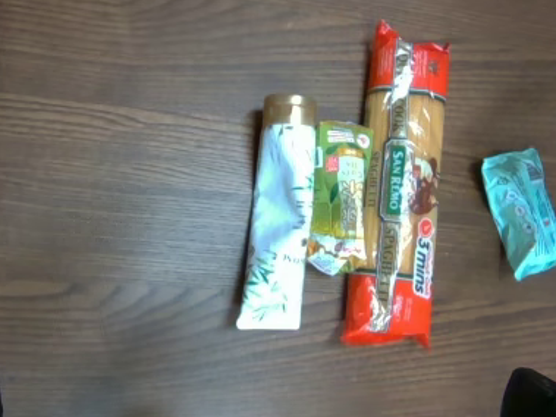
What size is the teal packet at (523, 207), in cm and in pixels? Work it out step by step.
Actual size ~ 12.4 cm
Edge pixels: (504, 155), (546, 269)
Size in the image = sqrt((546 - 504)**2 + (269 - 155)**2) = 121 px
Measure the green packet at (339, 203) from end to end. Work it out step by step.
Actual size ~ 13.8 cm
Edge pixels: (335, 274), (344, 123)
Size in the image = sqrt((344 - 335)**2 + (274 - 123)**2) = 151 px
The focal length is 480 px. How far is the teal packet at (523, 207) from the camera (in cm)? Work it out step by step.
Depth = focal length * actual size / size in the image = 480 * 12.4 / 121 = 49.2 cm
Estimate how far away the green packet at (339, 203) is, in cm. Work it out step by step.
Depth = focal length * actual size / size in the image = 480 * 13.8 / 151 = 43.9 cm
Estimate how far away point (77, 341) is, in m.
0.415
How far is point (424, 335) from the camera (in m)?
0.450
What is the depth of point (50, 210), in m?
0.419
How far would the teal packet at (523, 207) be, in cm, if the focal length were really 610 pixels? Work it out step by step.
Depth = focal length * actual size / size in the image = 610 * 12.4 / 121 = 62.5 cm
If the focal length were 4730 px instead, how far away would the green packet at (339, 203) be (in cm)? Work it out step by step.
Depth = focal length * actual size / size in the image = 4730 * 13.8 / 151 = 432.3 cm
